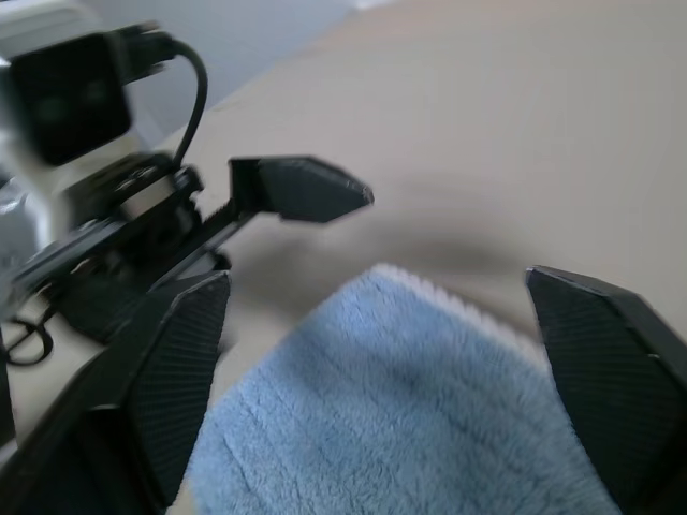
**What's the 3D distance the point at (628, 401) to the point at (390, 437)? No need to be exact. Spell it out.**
ten centimetres

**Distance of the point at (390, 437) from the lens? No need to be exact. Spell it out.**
sixteen centimetres

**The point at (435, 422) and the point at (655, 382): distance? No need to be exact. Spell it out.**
ten centimetres

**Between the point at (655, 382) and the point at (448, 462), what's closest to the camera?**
the point at (655, 382)

